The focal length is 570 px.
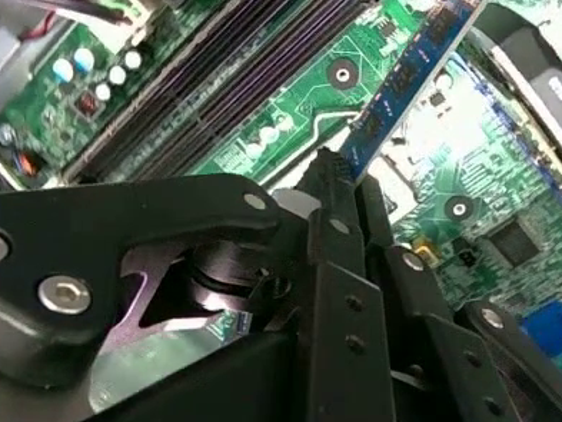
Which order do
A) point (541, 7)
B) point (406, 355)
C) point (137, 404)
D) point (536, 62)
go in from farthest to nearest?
point (541, 7) > point (536, 62) > point (406, 355) > point (137, 404)

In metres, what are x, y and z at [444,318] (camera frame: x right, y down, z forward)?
(0.033, 0.022, 0.113)

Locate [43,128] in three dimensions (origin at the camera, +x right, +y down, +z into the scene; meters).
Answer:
(-0.096, -0.034, 0.233)

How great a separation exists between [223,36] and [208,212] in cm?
11.8

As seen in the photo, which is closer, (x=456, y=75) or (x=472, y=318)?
(x=472, y=318)

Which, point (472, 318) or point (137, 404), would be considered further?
point (472, 318)

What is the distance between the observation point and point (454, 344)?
0.10 m

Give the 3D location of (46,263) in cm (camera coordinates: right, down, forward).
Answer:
(-3.2, 0.7, 7.7)

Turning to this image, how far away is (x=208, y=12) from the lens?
0.21 m

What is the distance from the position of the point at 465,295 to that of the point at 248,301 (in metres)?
0.17

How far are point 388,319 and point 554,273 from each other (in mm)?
167

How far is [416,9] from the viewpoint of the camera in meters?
0.20

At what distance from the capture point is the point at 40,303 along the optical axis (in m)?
0.07

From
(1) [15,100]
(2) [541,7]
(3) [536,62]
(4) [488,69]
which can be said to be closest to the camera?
(3) [536,62]

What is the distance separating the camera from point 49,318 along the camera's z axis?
0.229 feet

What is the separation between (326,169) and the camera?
0.15m

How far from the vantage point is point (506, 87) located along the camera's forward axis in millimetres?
149

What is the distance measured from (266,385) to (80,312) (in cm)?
2.7

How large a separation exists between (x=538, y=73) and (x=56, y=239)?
4.69 inches

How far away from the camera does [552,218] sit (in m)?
0.23

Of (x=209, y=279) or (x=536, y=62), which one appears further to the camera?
(x=536, y=62)

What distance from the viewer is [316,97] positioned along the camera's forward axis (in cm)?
21.9
